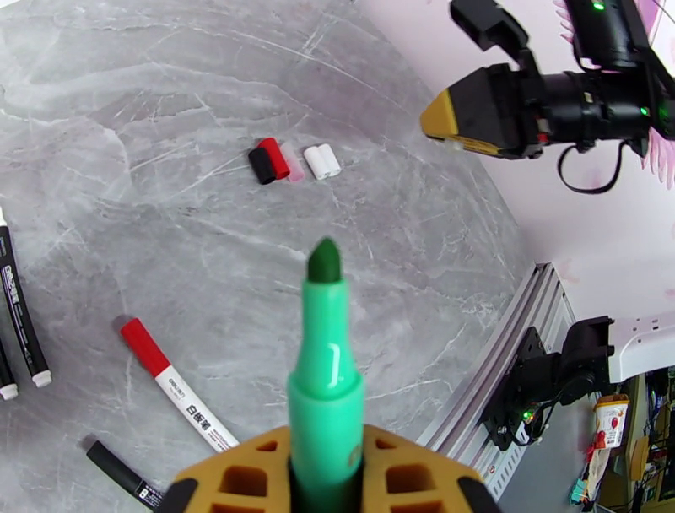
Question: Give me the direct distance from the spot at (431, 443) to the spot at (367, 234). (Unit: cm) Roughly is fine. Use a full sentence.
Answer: The real-world distance between the spot at (431, 443) and the spot at (367, 234) is approximately 22cm.

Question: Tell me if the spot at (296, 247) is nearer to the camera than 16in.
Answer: Yep

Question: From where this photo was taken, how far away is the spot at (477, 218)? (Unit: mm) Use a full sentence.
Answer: From where the picture was taken, the spot at (477, 218) is about 486mm away.

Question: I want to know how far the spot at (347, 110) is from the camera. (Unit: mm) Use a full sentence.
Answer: Measured from the camera, the spot at (347, 110) is 407mm away.

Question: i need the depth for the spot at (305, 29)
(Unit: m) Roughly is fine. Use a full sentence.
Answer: The spot at (305, 29) is at a depth of 0.44m.

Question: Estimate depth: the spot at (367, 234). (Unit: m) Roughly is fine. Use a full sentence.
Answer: The depth of the spot at (367, 234) is 0.35m.

